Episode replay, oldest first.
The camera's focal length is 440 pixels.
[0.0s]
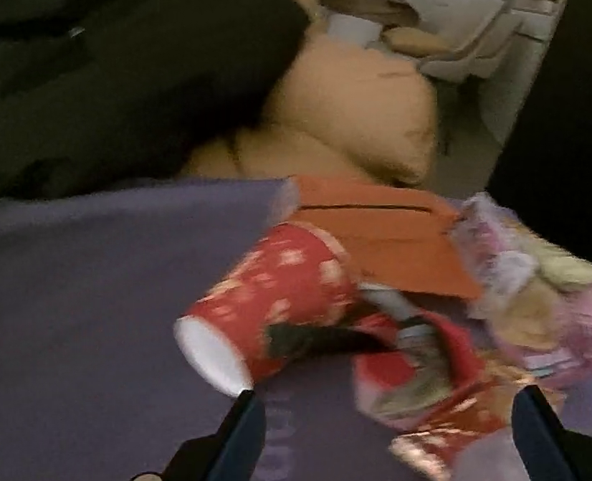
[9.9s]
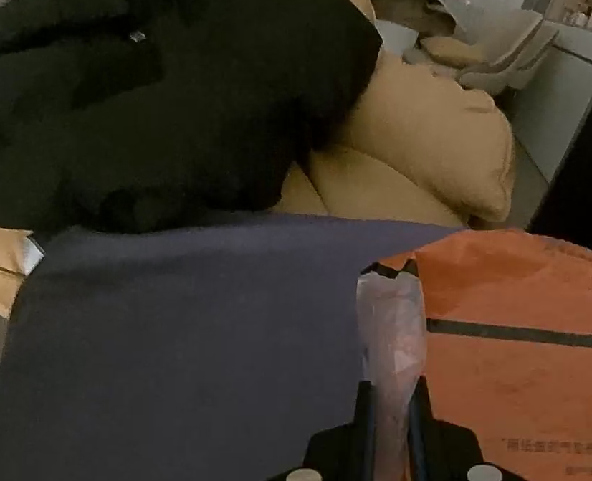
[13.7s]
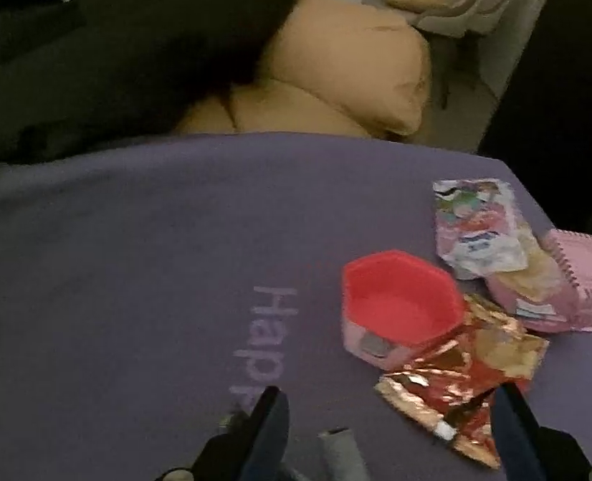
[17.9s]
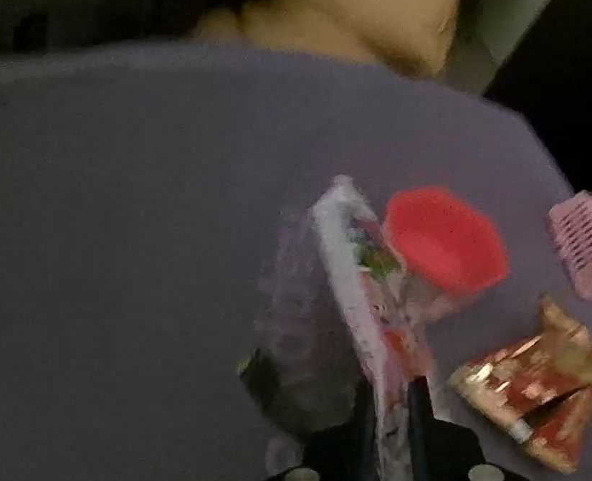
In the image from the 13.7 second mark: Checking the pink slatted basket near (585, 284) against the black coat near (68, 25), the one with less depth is the pink slatted basket.
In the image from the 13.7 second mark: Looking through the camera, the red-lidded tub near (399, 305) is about 25.1 cm away.
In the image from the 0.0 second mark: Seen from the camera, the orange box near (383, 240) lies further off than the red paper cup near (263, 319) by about 8.2 cm.
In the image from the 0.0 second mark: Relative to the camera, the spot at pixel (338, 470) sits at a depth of 18.9 cm.
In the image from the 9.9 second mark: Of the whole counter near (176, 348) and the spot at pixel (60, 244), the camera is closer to the whole counter near (176, 348).
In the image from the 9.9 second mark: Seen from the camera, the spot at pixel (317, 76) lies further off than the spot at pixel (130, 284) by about 21.1 cm.
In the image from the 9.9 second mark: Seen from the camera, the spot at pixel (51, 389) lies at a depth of 22.7 cm.
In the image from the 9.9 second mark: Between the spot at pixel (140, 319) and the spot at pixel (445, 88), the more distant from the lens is the spot at pixel (445, 88).
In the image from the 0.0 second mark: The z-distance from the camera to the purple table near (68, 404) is 20.2 cm.
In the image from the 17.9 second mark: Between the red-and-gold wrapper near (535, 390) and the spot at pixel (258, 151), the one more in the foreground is the red-and-gold wrapper near (535, 390).
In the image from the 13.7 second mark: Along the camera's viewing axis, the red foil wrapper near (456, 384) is 20.3 cm out.
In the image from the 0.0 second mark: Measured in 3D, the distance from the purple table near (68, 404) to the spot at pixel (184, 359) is 7.3 cm.
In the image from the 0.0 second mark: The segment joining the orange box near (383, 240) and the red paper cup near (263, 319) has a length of 11.6 cm.
